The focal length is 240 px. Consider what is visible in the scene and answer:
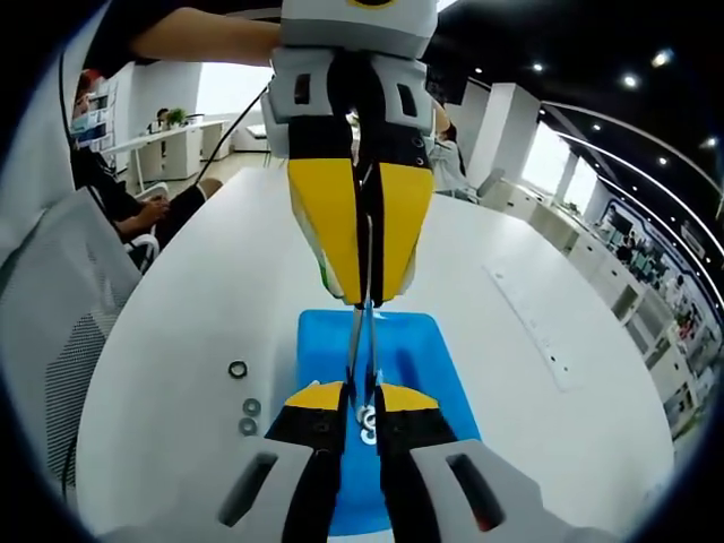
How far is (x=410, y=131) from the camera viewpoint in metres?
0.08

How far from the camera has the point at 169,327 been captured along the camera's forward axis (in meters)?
0.19

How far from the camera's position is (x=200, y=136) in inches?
94.34

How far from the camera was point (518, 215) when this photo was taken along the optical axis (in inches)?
109.27

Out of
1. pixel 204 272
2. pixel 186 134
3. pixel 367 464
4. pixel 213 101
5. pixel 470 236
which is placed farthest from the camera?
pixel 213 101

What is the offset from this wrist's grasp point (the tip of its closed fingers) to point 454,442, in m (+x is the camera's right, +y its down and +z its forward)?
(0.023, -0.012, -0.070)

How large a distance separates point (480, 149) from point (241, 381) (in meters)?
4.61

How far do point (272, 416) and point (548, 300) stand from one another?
0.54 m

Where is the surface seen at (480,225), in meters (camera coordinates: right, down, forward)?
(0.348, -0.153, 0.645)

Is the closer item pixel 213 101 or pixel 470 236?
pixel 470 236

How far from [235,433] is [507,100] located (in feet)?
15.29

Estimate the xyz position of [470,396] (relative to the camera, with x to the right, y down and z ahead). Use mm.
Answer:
(111, 125, 211)

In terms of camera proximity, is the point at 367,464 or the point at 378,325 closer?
the point at 367,464

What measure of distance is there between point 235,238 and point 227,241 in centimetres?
1.5

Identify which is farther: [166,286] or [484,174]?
[484,174]

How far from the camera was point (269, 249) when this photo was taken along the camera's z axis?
13.15 inches

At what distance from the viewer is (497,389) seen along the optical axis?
220 millimetres

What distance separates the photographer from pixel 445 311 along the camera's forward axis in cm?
31.0

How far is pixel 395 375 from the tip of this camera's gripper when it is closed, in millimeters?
101

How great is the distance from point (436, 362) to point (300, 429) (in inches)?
6.18

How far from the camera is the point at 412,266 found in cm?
7.9

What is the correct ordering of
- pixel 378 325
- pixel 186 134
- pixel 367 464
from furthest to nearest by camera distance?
pixel 186 134 > pixel 378 325 > pixel 367 464

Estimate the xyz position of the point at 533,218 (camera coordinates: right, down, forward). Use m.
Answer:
(2.153, -0.738, 2.424)

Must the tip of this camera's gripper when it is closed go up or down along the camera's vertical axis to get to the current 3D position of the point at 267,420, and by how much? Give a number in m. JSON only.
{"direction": "down", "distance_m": 0.053}

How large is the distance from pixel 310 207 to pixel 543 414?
0.33 m

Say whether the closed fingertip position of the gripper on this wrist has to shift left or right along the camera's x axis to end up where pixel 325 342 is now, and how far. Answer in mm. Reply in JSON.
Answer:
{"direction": "left", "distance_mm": 39}

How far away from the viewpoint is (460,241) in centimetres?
51.1
